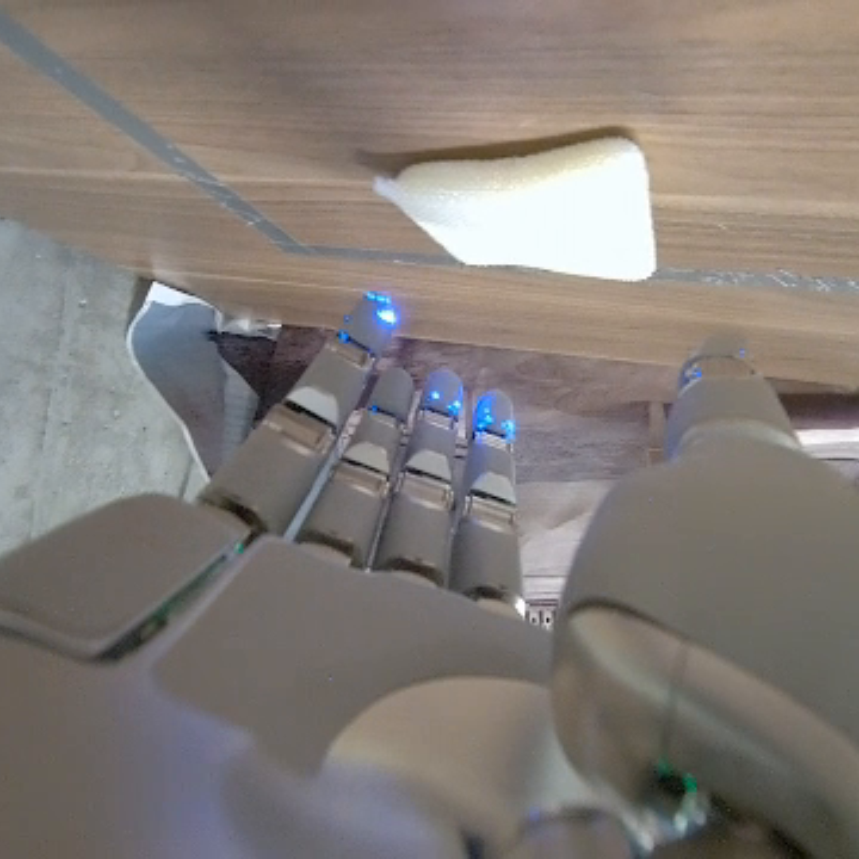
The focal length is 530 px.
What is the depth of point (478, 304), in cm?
41.0
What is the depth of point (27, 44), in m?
0.18
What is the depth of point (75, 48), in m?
0.18
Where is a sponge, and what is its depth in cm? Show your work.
Location: (547, 211)
Edge pixels: (425, 229), (650, 206)
Apparent span = sqrt((650 - 425)**2 + (229 - 206)**2) = 226 px
True span ~ 9.4 cm
Distance = focal length * true span / apparent span = 530 * 9.4 / 226 = 22.0 cm
